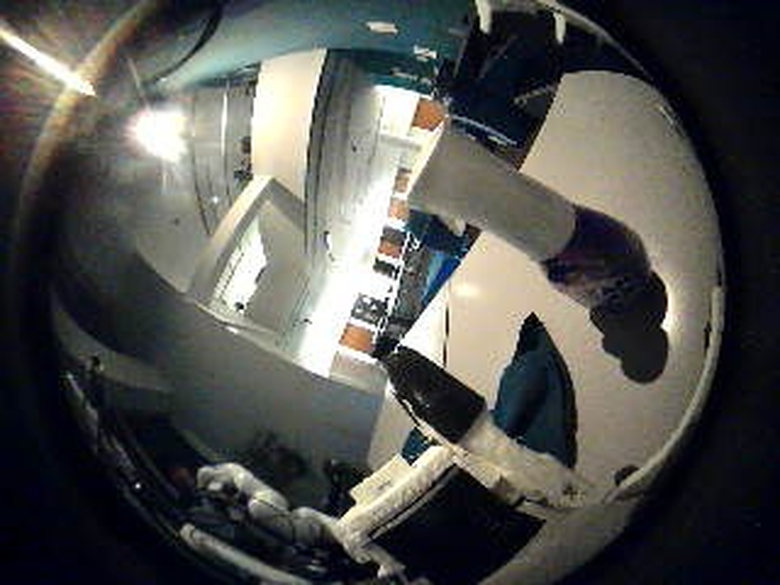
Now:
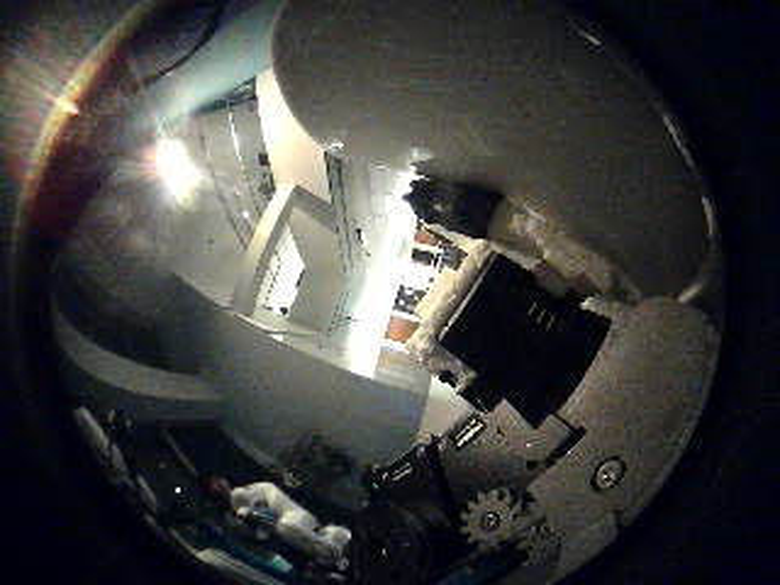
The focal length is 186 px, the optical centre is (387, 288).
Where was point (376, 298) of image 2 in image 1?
[335, 303]
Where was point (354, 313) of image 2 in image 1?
[312, 315]
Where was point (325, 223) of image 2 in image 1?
[295, 221]
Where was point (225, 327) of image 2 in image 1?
[181, 314]
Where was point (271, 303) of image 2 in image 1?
[227, 296]
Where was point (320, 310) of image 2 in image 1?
[278, 310]
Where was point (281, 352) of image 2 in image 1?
[238, 345]
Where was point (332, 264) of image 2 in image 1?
[295, 264]
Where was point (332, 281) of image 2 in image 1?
[294, 281]
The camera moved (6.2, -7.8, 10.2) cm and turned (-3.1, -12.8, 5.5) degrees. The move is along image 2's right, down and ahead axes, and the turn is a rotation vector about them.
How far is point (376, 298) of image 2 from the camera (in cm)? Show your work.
Match in image 1: (335, 303)
Lens distortion: small
Without the rotation = (335, 303) rotated by (3.1, 12.8, -5.5) degrees = (379, 295)
Disparity in x = 379 - 376 = 3 px, too small to triangulate
Depth ≈ 553.1 cm
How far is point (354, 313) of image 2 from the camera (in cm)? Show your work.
Match in image 1: (312, 315)
Lens distortion: small
Without the rotation = (312, 315) rotated by (3.1, 12.8, -5.5) degrees = (360, 308)
Disparity in x = 360 - 354 = 6 px, too small to triangulate
Depth ≈ 549.8 cm
